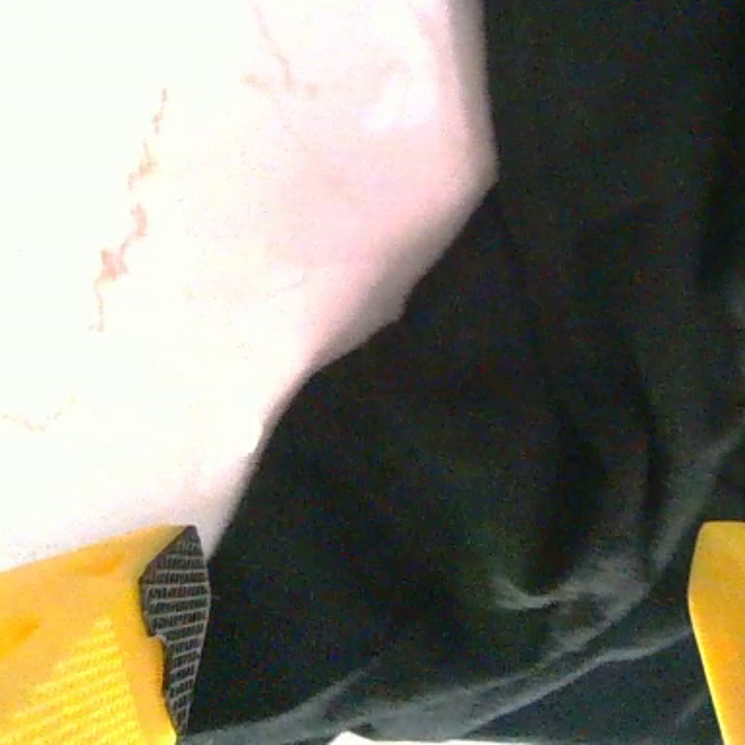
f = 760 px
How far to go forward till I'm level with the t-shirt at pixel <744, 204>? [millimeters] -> Looks like 84 mm.
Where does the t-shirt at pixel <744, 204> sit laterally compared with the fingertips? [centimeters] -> It's 6.4 cm to the right.
